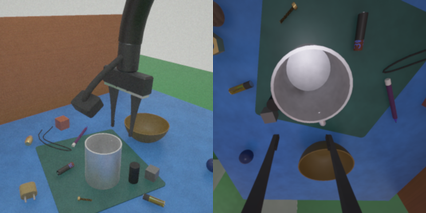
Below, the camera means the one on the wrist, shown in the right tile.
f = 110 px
(1) Compute the lateral displacement of the block at [269, 116] from the center of the fingertips. Report lengths in centimetres.
Solution: 7.4cm to the left.
(2) The distance from the gripper fingertips to the bowl is what? Report lengths in centimetres.
Solution: 27.3cm.
(3) If the jaws kept going straight ahead, would they pass within 4cm of the mug? Write 1 for yes and 0 for no.
Solution: 1
(4) How far past the fingertips, in the pointing direction, is the mug? Report lengths in centimetres.
Solution: 12.2cm.
